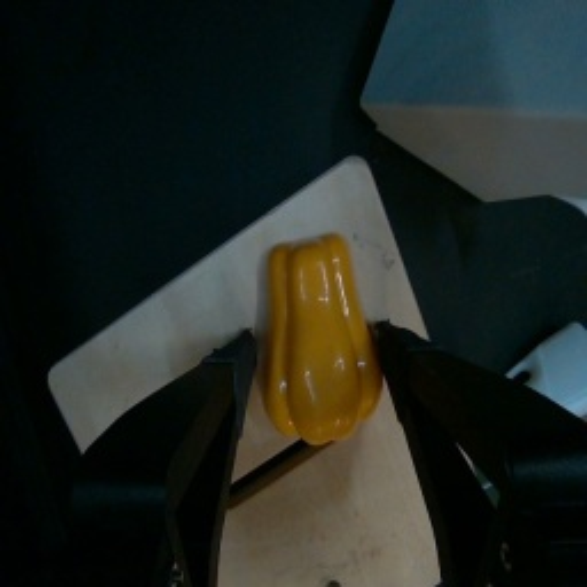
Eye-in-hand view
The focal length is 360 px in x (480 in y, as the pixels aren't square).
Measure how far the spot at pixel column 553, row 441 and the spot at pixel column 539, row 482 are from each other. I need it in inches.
Approx. 0.3 in
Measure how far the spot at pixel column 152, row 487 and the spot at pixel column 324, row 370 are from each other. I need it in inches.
Approx. 2.9 in
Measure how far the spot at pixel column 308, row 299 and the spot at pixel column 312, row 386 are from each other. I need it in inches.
Approx. 1.0 in
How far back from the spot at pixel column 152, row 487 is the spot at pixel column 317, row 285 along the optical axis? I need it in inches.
Approx. 2.6 in
